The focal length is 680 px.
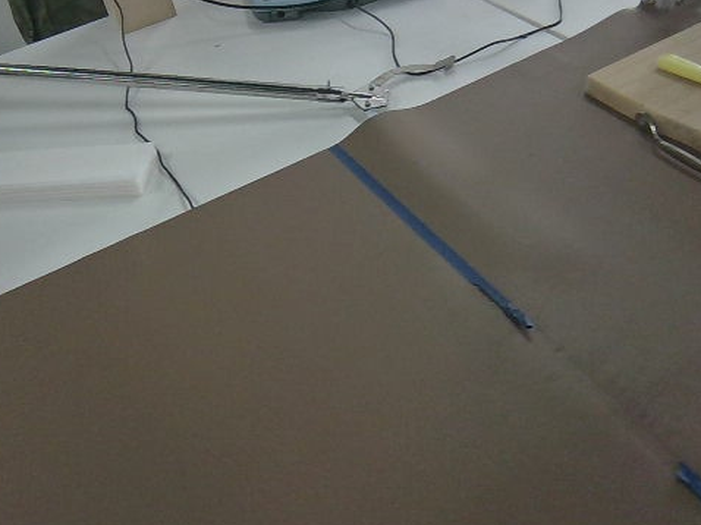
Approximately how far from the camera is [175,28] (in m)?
0.95

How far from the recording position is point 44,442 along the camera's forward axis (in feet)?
1.47

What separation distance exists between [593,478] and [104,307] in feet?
1.16

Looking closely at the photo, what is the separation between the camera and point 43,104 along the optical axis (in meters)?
0.85

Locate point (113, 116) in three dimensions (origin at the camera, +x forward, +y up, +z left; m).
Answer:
(0.813, 0.179, 0.290)

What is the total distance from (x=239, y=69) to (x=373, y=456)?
0.60 meters

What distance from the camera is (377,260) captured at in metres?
0.49

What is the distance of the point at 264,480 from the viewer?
40.5cm

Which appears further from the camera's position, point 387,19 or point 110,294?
point 387,19

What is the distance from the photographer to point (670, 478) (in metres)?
0.36

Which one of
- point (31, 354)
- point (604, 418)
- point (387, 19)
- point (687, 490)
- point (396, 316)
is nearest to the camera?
point (687, 490)

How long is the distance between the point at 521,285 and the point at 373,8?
1.817 feet

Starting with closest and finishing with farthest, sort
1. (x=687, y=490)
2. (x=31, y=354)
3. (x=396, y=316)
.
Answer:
1. (x=687, y=490)
2. (x=396, y=316)
3. (x=31, y=354)

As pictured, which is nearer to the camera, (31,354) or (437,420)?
(437,420)

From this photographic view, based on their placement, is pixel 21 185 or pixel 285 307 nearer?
pixel 285 307

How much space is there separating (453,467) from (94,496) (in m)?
0.22

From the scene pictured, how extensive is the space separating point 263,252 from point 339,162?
0.10m

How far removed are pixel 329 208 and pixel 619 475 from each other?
0.27 metres

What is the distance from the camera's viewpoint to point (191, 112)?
31.57 inches

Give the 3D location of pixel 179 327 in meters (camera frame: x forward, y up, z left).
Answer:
(0.486, -0.047, 0.123)

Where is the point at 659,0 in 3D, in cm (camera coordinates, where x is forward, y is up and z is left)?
(60.1, 22.8, -26.8)

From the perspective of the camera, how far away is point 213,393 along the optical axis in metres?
0.45

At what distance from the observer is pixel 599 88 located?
0.55 metres
